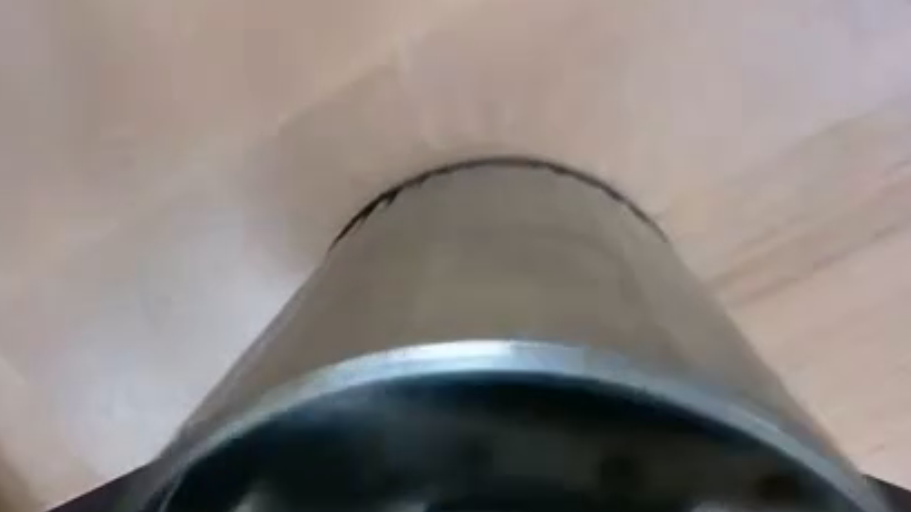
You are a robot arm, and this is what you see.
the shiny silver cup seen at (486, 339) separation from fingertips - 5.8 centimeters
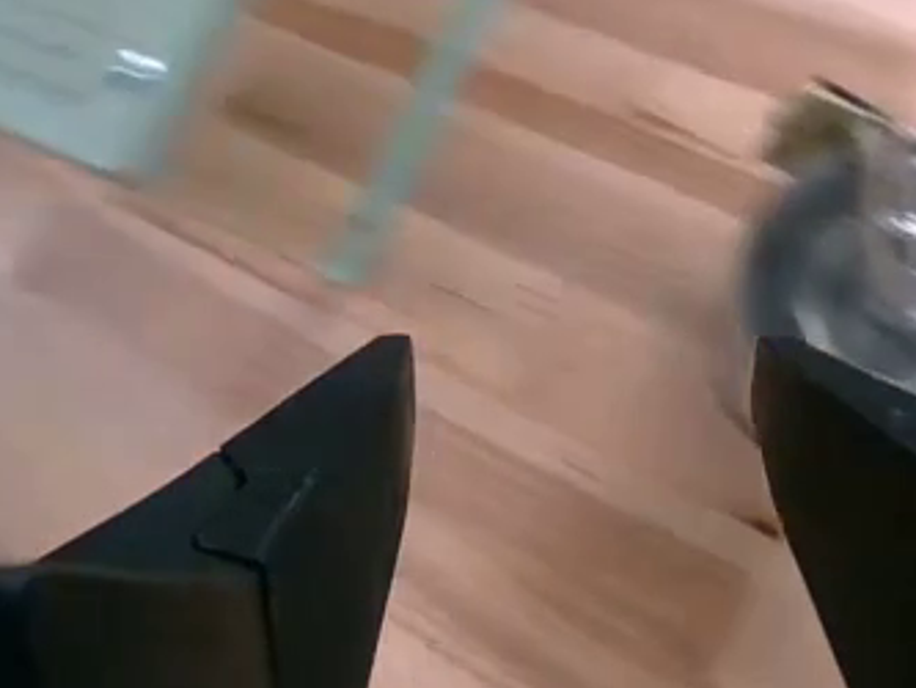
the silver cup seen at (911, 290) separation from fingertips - 13.0 centimeters
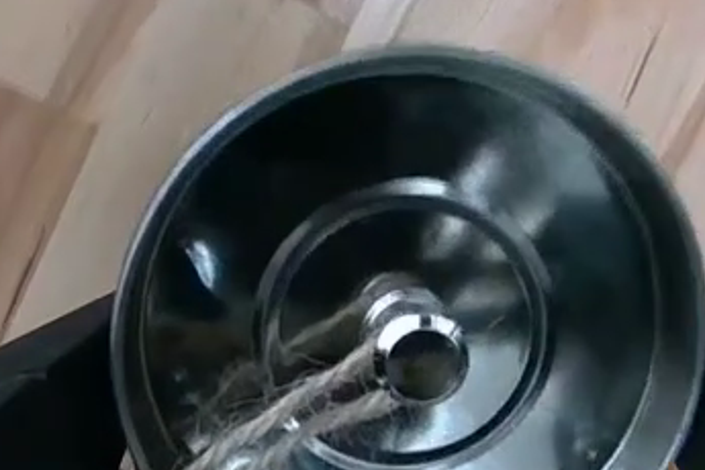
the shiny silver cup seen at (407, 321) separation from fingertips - 2.9 centimeters
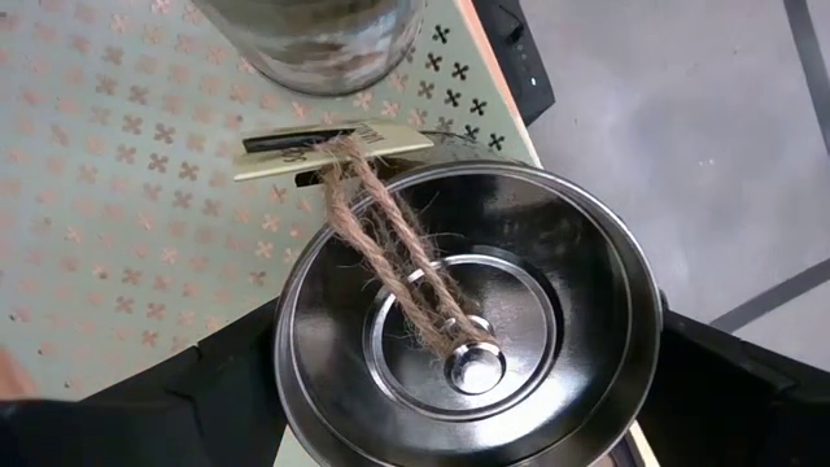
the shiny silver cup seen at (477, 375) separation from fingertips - 3.2 centimeters
